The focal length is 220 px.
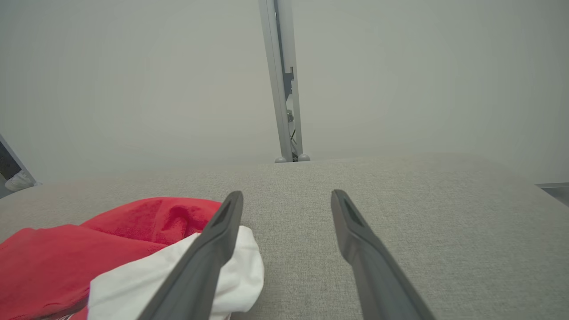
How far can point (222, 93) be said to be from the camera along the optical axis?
626mm

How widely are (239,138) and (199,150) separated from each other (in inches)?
5.66

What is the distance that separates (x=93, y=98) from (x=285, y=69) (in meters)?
0.59

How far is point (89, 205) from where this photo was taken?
35.1 centimetres

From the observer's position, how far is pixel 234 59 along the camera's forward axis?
1.900 feet

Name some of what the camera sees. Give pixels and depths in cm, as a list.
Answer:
- grey upright post (284, 89): 62.3 cm
- white sleeve (240, 276): 15.2 cm

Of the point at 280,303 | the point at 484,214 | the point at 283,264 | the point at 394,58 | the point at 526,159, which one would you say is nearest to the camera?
the point at 280,303

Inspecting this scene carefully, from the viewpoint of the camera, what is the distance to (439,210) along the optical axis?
0.838 feet

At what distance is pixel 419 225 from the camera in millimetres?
237

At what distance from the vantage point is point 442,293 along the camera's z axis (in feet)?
0.56

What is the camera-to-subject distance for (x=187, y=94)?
63.0cm

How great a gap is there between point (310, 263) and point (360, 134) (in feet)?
1.81

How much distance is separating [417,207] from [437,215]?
0.02 meters

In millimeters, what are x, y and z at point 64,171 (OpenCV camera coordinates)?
(-815, -23, 790)

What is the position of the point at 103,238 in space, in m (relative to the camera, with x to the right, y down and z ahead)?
(-0.162, 0.055, 0.194)

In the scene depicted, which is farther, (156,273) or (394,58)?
(394,58)

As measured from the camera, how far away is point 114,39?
563 mm

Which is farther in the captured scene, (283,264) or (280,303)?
(283,264)
